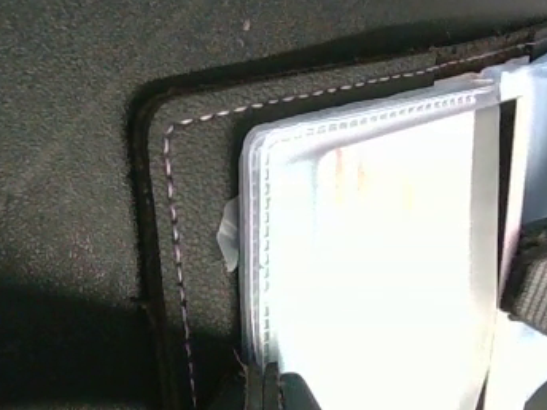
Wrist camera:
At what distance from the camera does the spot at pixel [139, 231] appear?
~0.080 metres
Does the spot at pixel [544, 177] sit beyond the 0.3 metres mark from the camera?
no
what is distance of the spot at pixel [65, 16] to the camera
~0.067 metres
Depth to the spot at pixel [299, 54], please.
~0.096 metres
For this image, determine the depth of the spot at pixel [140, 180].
~0.079 metres
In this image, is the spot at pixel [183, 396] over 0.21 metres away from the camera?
no
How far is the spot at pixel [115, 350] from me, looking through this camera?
~0.082 metres
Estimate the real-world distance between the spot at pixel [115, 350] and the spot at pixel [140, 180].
~0.023 metres
